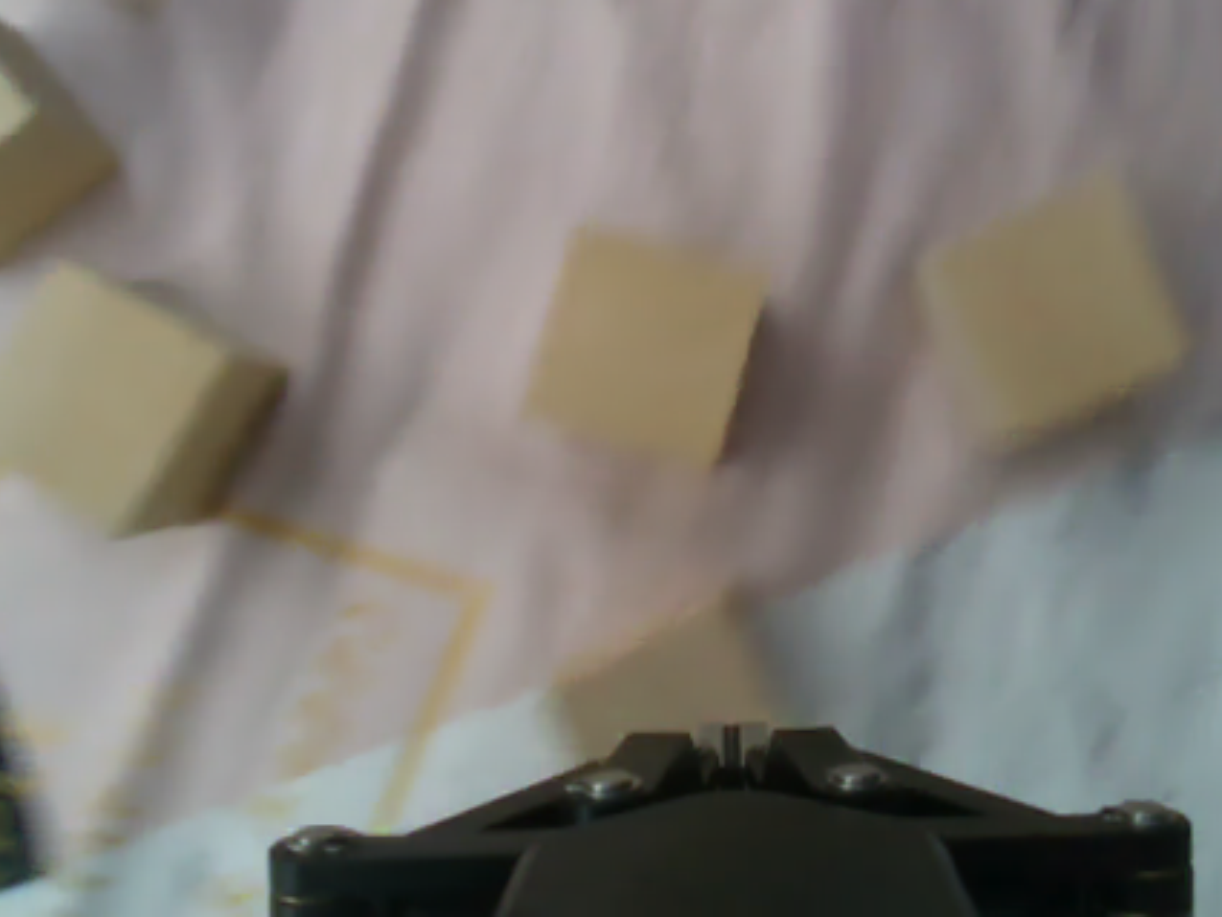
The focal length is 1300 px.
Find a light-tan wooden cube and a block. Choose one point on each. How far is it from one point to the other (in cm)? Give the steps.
Light-tan wooden cube: pixel (1045, 297), depth ≈ 38.2 cm
Block: pixel (125, 401), depth ≈ 36.7 cm
Offset in the image plane ≈ 26.4 cm
Depth offset = 38.2 − 36.7 = 1.5 cm
Straight-line distance = √(offset in the image plane² + depth offset²) = √(26.4² + 1.5²) = 26.4 cm
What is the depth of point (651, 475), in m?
0.425
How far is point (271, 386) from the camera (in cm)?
41.7
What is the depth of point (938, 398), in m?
0.432
